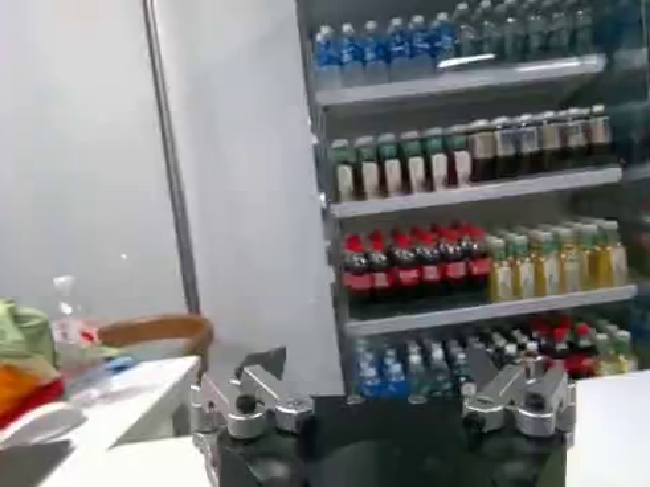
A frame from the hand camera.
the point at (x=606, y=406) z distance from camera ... 20 inches
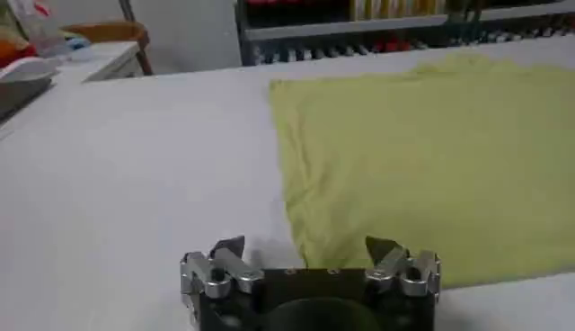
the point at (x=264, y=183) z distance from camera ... 12 inches
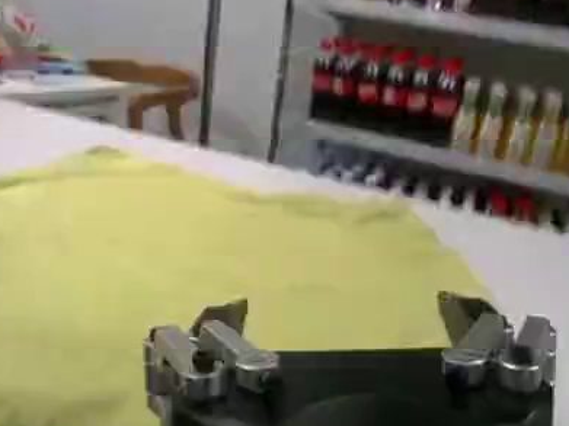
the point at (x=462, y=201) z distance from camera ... 54 inches
